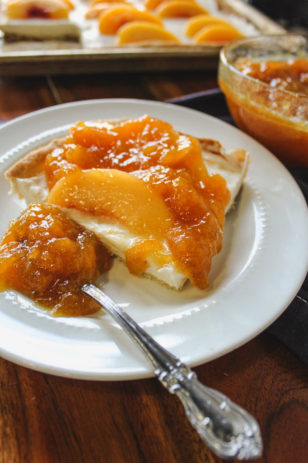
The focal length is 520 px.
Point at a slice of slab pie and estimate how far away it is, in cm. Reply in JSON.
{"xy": [140, 192], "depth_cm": 30.9}
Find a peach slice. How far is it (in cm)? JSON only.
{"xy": [114, 200], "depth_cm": 30.9}
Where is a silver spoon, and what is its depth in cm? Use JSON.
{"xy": [193, 394], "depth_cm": 22.7}
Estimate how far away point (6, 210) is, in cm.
33.8
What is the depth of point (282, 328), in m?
0.28
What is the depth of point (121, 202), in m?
0.31
